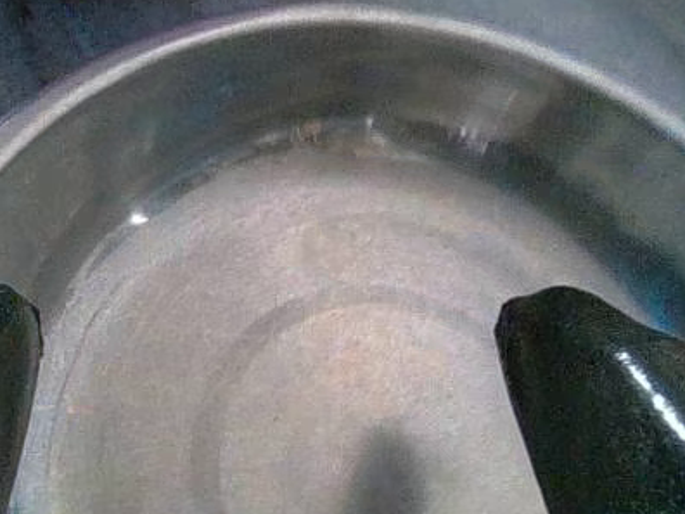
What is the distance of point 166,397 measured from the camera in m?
0.119

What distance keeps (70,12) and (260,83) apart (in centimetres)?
5.8

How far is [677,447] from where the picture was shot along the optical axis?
0.065m

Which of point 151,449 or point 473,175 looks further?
point 473,175

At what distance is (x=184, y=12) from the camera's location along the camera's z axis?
16.9 cm

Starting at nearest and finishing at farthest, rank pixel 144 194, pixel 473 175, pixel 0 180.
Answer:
pixel 0 180
pixel 144 194
pixel 473 175

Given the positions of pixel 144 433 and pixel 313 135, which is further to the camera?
pixel 313 135

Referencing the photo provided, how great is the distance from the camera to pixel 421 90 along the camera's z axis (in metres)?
0.149

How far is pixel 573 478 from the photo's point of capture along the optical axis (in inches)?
3.26

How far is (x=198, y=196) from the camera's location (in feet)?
0.455

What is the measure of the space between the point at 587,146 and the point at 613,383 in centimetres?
9.3

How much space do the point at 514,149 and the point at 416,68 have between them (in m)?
0.029

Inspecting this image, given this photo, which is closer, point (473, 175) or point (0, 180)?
point (0, 180)

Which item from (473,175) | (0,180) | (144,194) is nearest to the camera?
(0,180)

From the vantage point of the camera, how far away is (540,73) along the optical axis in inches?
5.92

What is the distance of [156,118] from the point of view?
0.129m

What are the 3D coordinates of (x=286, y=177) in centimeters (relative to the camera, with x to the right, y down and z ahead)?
(-1.2, -1.7, 14.6)

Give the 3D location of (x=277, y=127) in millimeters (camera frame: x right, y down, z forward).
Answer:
(-13, -27, 144)

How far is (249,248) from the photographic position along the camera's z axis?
0.454 ft

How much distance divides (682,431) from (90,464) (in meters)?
0.087

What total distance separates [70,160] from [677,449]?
10.2 cm

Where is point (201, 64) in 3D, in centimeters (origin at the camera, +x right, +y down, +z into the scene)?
(-2.6, -3.5, 12.8)

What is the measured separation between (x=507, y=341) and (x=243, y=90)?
70 mm
